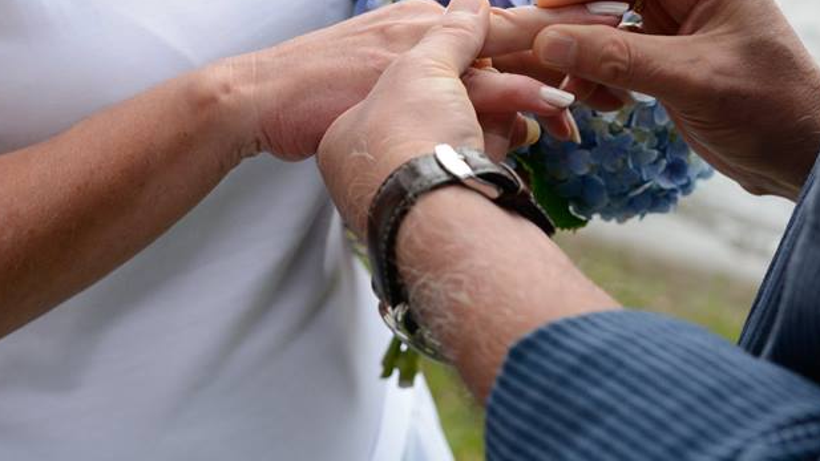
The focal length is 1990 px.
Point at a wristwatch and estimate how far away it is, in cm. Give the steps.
Position in the image: (402, 203)
Opposite edges: (378, 299), (484, 156)
Size in the image = sqrt((484 - 378)^2 + (299 - 156)^2) = 178 px
Physical size: about 7.3 cm
Depth = focal length * physical size / size in the image = 1990 * 7.3 / 178 = 81.6 cm
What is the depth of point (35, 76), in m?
1.010
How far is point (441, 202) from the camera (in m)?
0.804
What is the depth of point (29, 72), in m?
1.008
